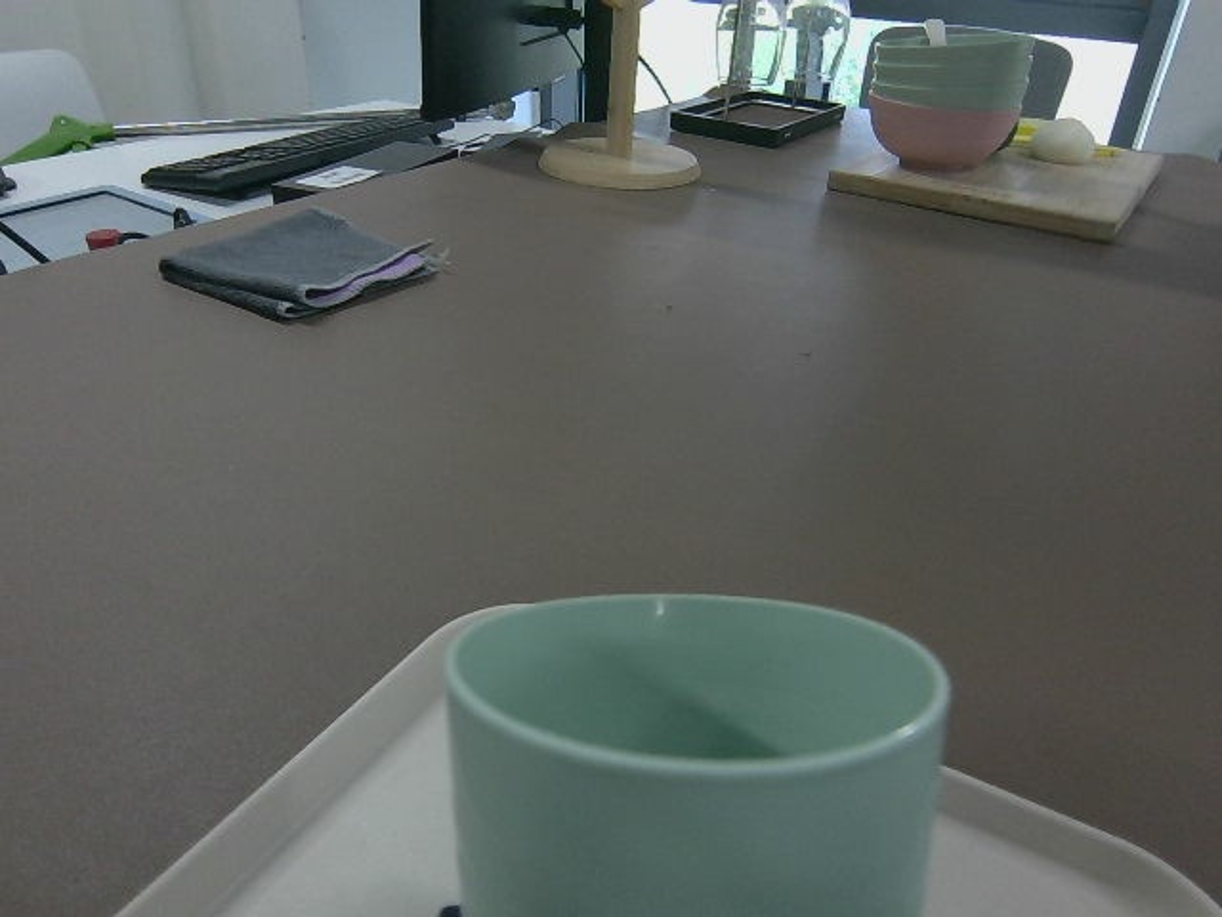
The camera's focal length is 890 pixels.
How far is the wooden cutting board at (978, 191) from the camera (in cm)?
76.0
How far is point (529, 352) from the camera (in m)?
0.471
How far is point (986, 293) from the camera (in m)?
0.580
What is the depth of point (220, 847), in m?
0.205
